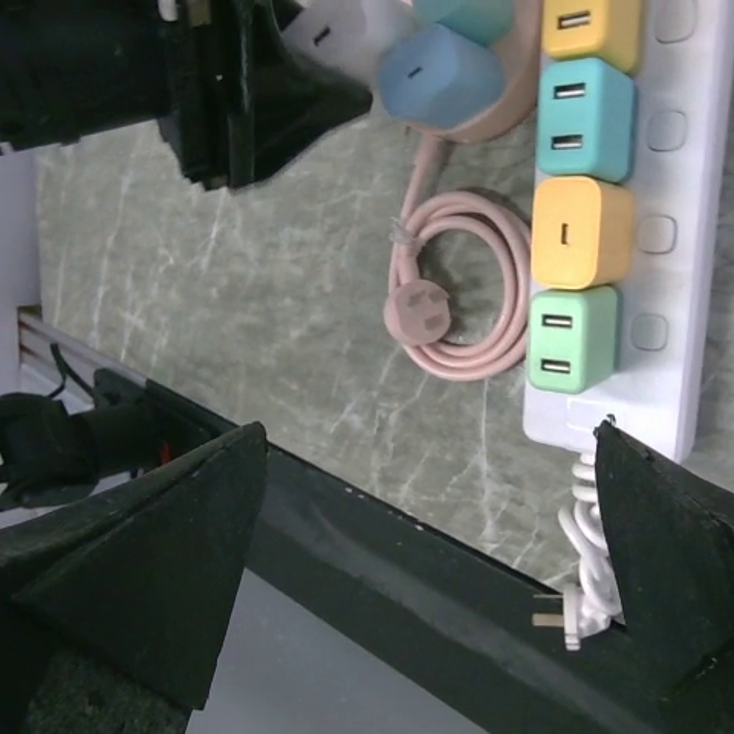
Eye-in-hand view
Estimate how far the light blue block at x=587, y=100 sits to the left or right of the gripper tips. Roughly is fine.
Maybe 5 cm right.
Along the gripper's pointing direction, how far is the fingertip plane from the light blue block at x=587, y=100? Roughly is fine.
13 cm more.
